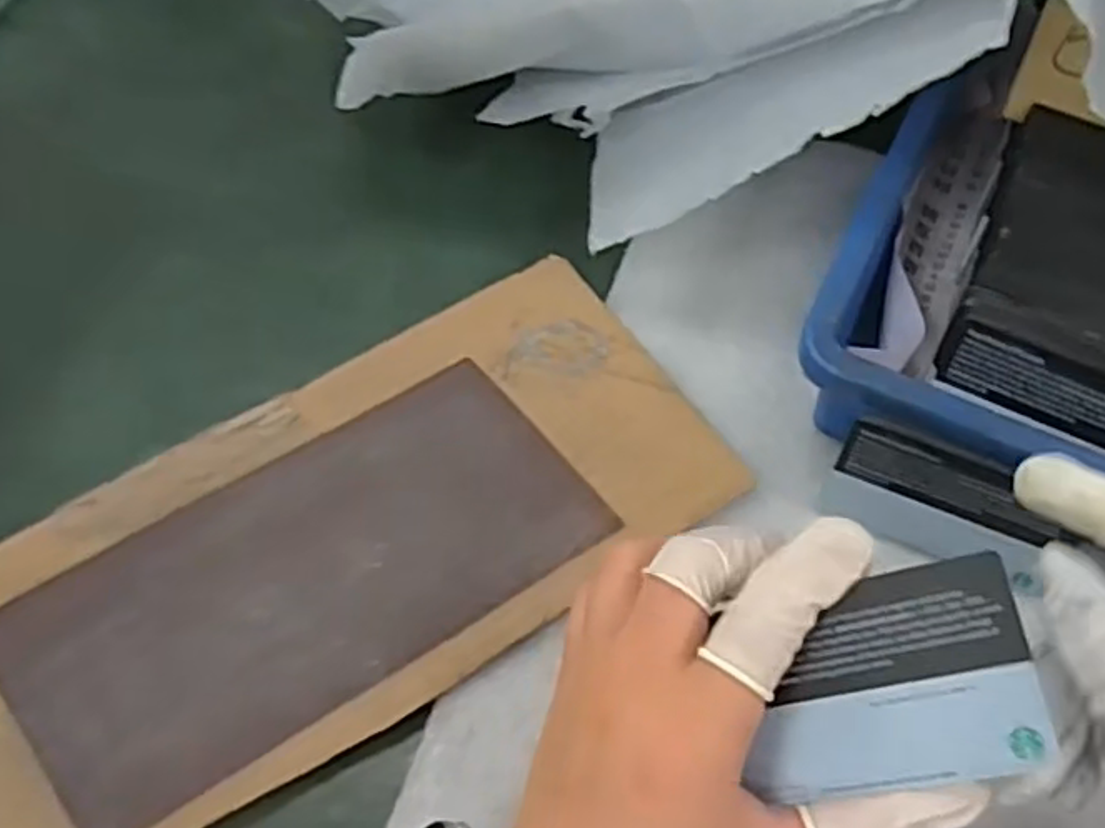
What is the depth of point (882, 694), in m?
0.250
